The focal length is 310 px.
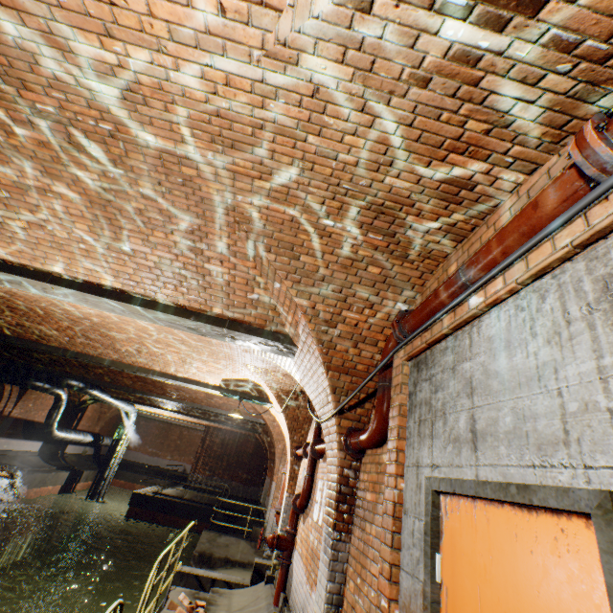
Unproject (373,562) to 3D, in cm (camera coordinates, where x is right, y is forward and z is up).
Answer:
(61, 281, -235)

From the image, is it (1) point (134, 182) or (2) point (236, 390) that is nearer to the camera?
(1) point (134, 182)

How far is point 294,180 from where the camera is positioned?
2482 mm

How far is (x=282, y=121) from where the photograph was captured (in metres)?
2.06

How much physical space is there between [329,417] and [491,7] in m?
3.84

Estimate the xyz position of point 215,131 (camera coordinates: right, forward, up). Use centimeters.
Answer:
(-66, 224, 128)

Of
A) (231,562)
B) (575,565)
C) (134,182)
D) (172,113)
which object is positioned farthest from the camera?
(231,562)

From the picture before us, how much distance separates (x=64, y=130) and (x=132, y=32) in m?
1.26

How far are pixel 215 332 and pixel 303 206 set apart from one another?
8.59 ft

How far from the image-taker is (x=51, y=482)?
1744 centimetres

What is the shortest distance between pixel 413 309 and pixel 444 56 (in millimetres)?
2127

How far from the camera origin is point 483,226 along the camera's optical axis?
2.44 meters

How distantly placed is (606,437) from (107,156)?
3.68m

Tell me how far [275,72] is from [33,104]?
79.6 inches

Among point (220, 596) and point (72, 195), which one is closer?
point (72, 195)

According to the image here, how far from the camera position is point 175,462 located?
1140 inches

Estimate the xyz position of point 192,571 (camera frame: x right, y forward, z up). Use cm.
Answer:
(-268, 717, -620)

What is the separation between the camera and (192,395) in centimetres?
1248

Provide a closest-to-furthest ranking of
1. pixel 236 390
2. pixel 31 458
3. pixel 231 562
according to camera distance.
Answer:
pixel 236 390
pixel 231 562
pixel 31 458

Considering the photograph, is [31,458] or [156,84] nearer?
[156,84]

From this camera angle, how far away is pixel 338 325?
3652 mm

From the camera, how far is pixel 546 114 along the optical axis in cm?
163

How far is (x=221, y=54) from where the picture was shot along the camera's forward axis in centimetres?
175
